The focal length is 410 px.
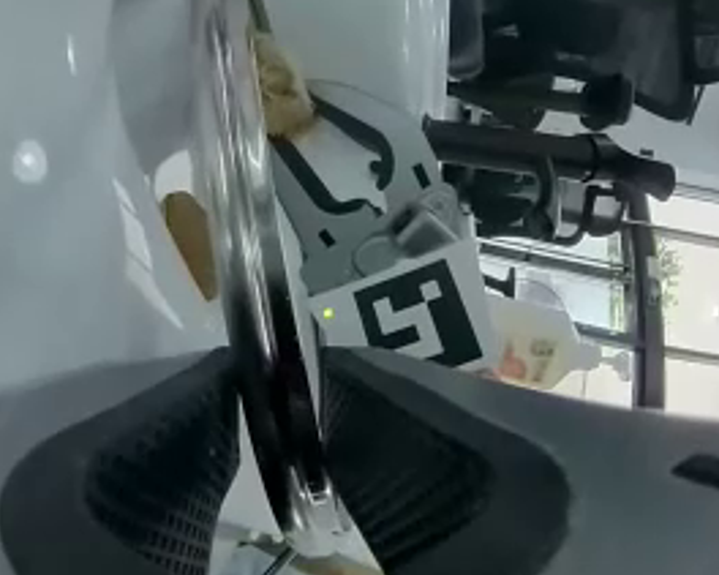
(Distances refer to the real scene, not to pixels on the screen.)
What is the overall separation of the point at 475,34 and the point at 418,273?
1.564 feet

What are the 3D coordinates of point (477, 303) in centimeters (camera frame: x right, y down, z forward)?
(5.9, 0.9, 21.4)

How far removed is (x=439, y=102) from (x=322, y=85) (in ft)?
0.635

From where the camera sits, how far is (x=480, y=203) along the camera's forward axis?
1.656 meters

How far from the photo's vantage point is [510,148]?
1.159ft

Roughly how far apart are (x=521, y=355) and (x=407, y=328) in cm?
36.7

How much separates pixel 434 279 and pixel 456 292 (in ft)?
0.042

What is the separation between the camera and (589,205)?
1.601 m

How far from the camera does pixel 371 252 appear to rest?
0.227 meters

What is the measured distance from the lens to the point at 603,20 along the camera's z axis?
0.763 metres

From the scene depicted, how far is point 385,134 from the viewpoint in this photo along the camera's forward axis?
0.746 ft

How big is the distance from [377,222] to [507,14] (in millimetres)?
888

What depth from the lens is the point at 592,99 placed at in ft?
1.788

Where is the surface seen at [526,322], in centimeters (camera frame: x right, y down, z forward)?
(21.1, 5.1, 54.1)

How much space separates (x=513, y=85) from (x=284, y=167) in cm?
84.8

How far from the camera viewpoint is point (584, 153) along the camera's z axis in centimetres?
33.9

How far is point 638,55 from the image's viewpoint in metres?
0.787

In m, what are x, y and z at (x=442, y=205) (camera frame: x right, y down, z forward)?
(0.045, -0.042, 0.222)
